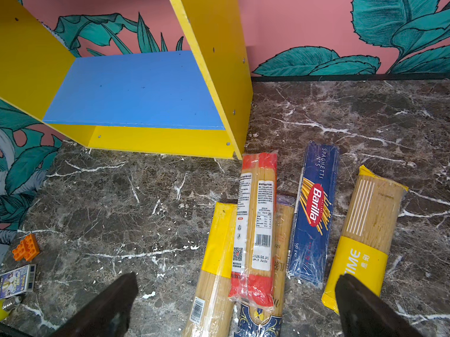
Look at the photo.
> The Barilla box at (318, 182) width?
Roughly 6.9cm.
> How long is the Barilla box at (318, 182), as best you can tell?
Roughly 25.9cm.
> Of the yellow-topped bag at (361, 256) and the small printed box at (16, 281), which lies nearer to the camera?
The yellow-topped bag.
